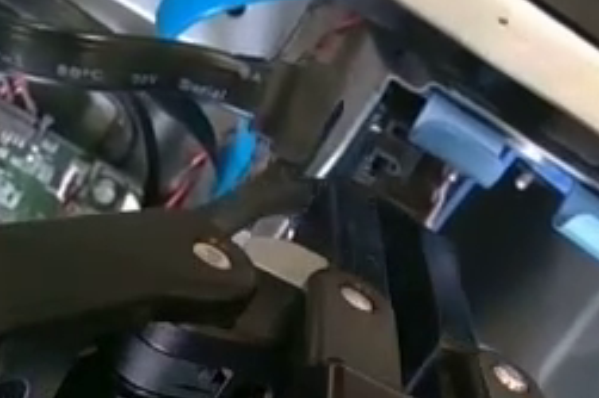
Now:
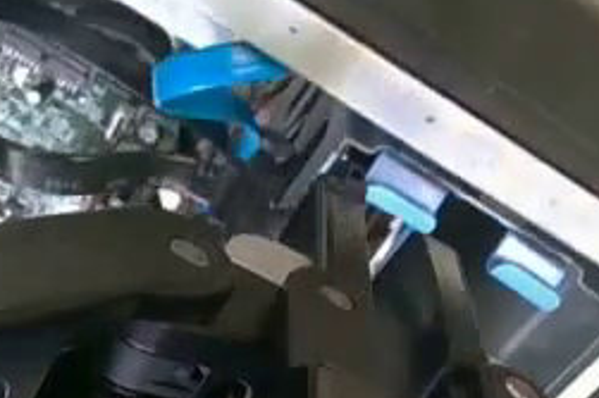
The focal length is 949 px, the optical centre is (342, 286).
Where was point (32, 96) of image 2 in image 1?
out of view
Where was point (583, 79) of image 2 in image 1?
out of view
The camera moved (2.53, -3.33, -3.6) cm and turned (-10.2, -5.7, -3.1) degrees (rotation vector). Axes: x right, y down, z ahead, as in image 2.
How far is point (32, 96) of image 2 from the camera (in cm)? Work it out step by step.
In image 1: out of view, so can't triangulate
Estimated depth ≈ 32.4 cm
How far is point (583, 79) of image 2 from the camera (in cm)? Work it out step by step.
In image 1: out of view, so can't triangulate
Estimated depth ≈ 16.1 cm
